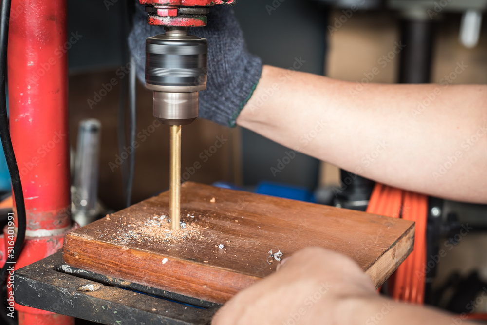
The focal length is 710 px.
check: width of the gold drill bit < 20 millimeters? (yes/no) Yes.
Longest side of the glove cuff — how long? 79 millimeters.
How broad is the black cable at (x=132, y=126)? 8 millimeters.
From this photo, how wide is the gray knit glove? 99 millimeters.
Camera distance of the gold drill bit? 602 millimeters.
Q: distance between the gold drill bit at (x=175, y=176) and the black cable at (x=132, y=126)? 171 millimeters.
